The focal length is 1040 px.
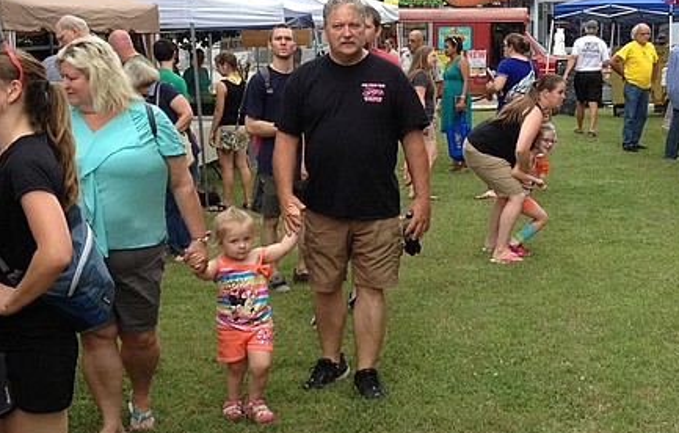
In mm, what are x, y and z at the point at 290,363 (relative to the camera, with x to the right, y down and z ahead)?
(-275, 834, 5893)

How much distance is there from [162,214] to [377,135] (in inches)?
45.1

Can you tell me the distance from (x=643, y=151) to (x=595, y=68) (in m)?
3.91

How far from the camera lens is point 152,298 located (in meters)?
4.55

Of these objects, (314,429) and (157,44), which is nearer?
(314,429)

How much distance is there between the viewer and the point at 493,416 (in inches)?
194

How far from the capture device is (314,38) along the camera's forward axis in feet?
84.7

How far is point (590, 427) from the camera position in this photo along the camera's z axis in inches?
187

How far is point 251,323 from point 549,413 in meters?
1.50

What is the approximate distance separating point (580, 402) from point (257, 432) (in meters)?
1.60

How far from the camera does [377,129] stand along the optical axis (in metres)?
5.06

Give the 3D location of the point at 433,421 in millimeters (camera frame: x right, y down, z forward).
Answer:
(449, 977, 4903)

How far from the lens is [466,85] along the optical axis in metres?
13.7

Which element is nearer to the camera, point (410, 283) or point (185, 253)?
point (185, 253)

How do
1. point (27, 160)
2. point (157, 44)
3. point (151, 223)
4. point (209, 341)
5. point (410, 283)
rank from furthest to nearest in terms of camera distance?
point (157, 44) > point (410, 283) > point (209, 341) > point (151, 223) > point (27, 160)

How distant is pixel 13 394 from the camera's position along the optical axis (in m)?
3.12

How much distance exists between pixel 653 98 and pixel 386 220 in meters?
19.1

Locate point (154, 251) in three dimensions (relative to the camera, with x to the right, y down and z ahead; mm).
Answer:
(-801, 155, 4558)

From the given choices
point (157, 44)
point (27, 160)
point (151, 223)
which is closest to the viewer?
point (27, 160)

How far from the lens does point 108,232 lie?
4402 mm

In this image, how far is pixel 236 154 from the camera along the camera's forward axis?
1083 centimetres

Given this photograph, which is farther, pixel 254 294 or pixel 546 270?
pixel 546 270

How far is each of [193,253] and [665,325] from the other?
3.29m
